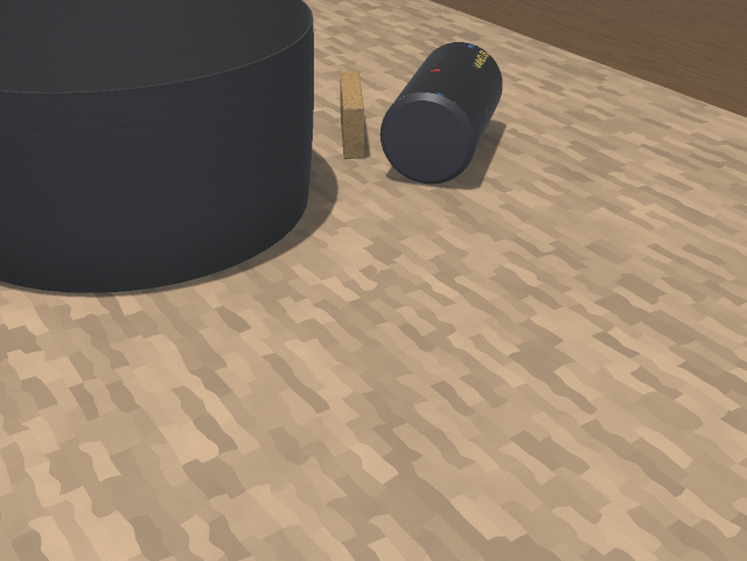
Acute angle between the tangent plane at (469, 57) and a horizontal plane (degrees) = 20
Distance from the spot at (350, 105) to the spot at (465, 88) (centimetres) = 8
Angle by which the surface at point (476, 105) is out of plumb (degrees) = 31
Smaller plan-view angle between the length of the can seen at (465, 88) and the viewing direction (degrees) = 16
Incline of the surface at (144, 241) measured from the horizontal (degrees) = 85
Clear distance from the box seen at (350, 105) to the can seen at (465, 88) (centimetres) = 2
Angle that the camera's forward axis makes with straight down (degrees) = 58
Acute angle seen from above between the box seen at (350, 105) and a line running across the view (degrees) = 87
